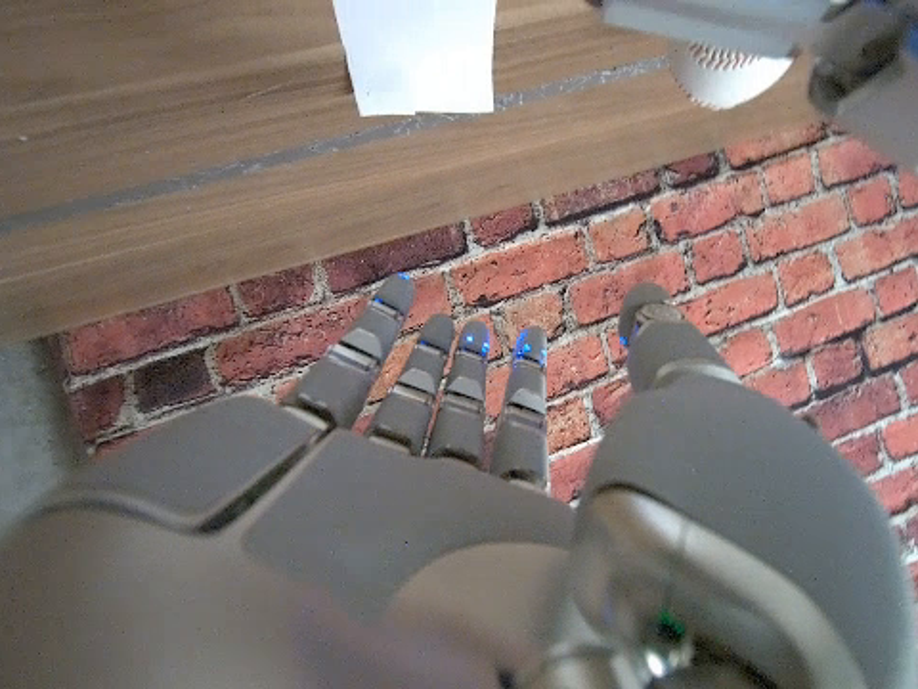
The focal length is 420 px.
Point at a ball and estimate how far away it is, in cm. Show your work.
Location: (733, 71)
Opposite edges: (673, 71), (769, 87)
Span in pixels = √((769 - 673)² + (87 - 71)²) = 97 px
True span ≈ 5.4 cm
Depth = focal length · true span / span in pixels = 420 · 5.4 / 97 = 23.4 cm
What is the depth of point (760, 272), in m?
0.633
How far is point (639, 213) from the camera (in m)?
0.602
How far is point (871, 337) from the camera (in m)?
0.664
